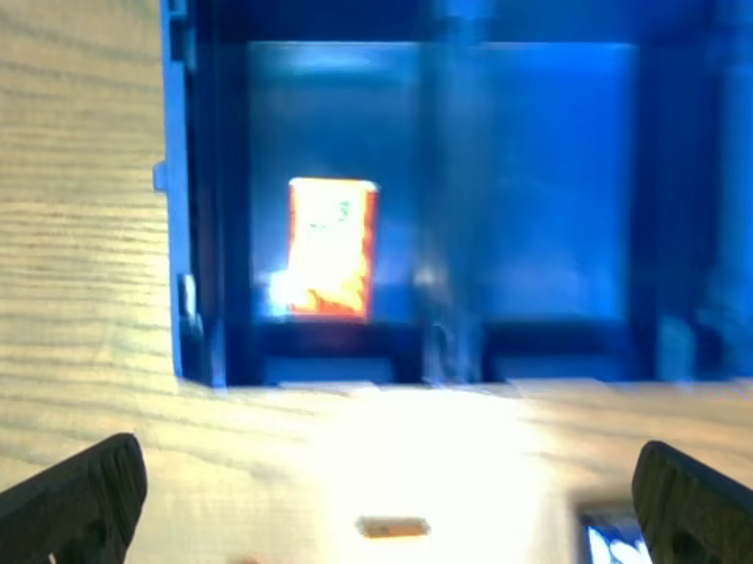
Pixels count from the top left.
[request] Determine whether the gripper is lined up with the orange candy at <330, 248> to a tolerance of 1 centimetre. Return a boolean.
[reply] false
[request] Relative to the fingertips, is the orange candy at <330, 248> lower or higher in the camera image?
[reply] higher
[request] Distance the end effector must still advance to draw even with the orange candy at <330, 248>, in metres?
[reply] 0.118 metres
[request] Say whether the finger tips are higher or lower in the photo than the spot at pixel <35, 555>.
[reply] higher
